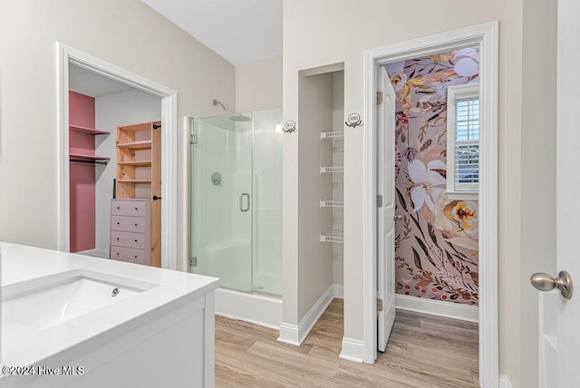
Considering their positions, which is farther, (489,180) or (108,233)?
(108,233)

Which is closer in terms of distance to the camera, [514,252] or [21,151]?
[514,252]

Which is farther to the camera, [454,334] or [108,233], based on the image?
[108,233]

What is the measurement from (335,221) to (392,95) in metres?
1.34

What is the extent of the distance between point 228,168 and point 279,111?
0.73 m

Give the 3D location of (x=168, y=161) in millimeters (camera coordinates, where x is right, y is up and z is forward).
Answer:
(-1164, 307, 2623)

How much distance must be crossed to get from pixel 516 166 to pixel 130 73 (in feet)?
8.79

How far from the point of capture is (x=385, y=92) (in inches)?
76.7

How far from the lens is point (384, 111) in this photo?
1908mm

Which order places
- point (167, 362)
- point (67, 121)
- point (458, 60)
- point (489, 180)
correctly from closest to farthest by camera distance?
1. point (167, 362)
2. point (489, 180)
3. point (67, 121)
4. point (458, 60)

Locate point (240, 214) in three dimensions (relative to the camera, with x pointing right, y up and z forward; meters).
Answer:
(-0.47, -0.19, 2.60)

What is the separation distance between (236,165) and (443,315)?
2.32m

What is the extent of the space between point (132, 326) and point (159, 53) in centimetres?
255

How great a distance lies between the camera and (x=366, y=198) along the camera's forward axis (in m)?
1.80

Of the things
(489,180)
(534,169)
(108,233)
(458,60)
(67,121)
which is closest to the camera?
(534,169)

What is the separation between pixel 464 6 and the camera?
5.11ft

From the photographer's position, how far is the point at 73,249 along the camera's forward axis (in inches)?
162

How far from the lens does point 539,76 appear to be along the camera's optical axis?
1.18 metres

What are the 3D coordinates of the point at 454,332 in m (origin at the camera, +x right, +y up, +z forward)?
(1.31, -1.10, 2.19)

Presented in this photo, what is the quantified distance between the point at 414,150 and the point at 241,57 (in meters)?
2.24

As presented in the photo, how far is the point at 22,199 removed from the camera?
1.62 meters

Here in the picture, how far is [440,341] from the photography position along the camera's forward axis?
2061 millimetres

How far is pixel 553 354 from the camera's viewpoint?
29.7 inches
